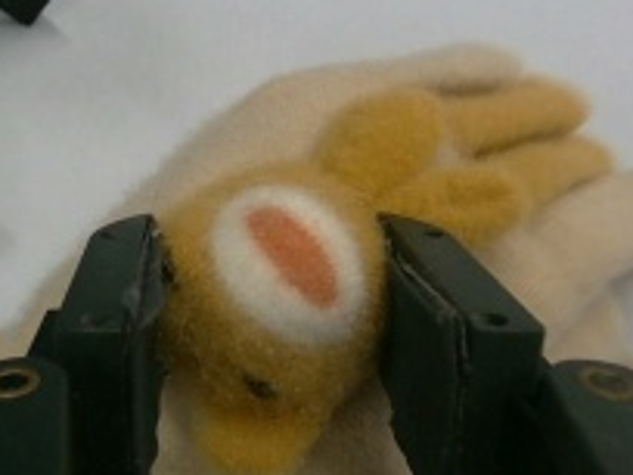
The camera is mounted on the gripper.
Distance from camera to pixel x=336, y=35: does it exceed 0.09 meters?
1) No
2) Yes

2

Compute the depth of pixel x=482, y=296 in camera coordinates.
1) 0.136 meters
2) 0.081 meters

2

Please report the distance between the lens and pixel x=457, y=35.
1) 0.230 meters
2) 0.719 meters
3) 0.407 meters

1

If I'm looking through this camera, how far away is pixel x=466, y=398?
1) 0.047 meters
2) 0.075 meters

2

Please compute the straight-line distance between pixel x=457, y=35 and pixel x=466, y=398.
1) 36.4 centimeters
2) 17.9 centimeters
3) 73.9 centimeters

2

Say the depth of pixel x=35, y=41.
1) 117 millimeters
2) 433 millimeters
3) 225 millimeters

3

